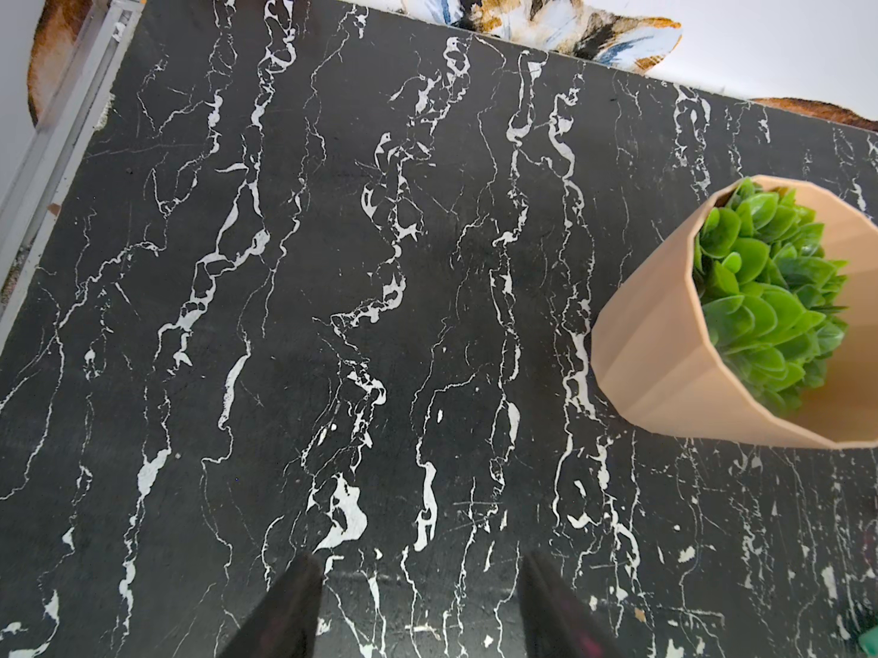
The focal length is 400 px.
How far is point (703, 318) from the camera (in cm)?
18.3
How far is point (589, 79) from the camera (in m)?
0.378
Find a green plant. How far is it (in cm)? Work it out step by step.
Position in the image: (768, 281)
Opposite edges: (707, 215), (828, 357)
Size in pixels = sqrt((828 - 707)^2 + (357 - 215)^2) = 187 px
True size: about 9.5 cm
Distance from the camera = focal length * true size / size in pixels = 400 * 9.5 / 187 = 20.3 cm
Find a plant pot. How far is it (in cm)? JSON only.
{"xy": [664, 378], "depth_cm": 21.7}
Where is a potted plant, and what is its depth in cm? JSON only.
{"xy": [696, 361], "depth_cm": 18.9}
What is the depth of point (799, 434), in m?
0.178
